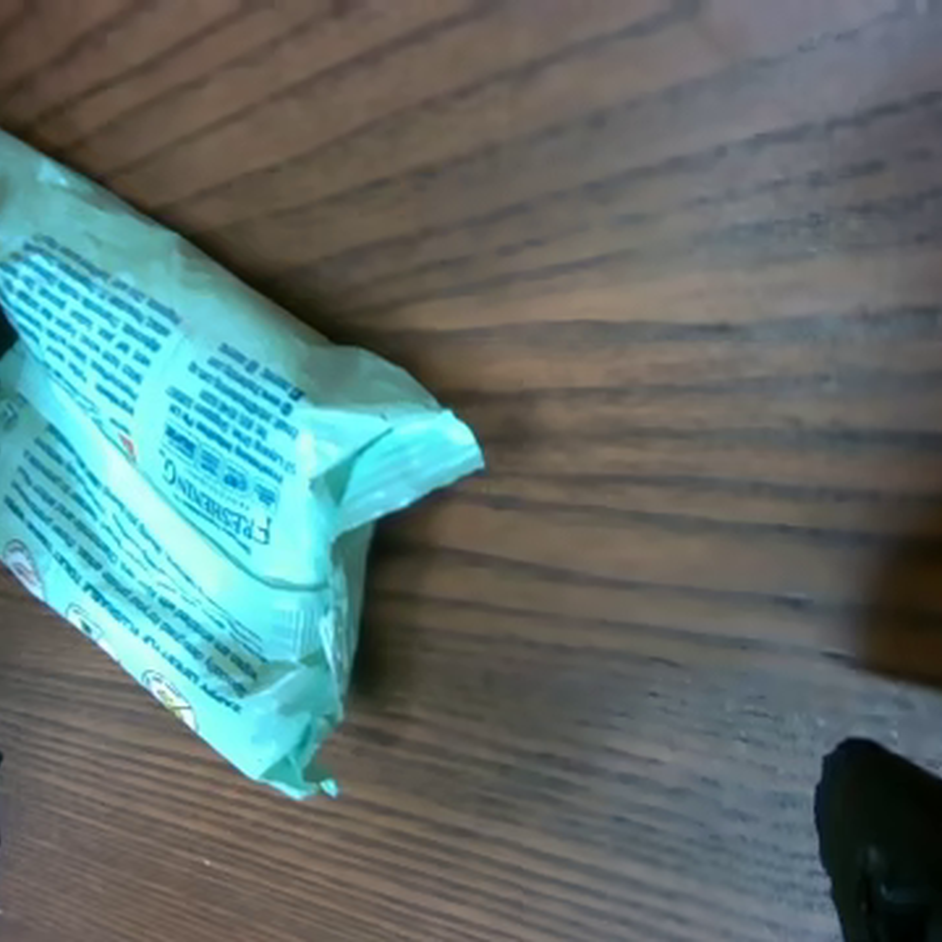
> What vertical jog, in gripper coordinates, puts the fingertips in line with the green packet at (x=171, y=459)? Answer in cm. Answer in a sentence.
The TCP, moving up or down in the gripper's frame to center on the green packet at (x=171, y=459), needs to go 2.2 centimeters up.
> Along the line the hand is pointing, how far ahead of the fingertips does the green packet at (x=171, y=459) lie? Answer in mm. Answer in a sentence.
Depth-wise, along the approach, the green packet at (x=171, y=459) lies in front of the fingers by 38 millimeters.
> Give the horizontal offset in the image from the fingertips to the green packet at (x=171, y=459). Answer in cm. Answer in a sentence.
Taken left-right from the claw, the green packet at (x=171, y=459) is located 3.7 centimeters to the left.
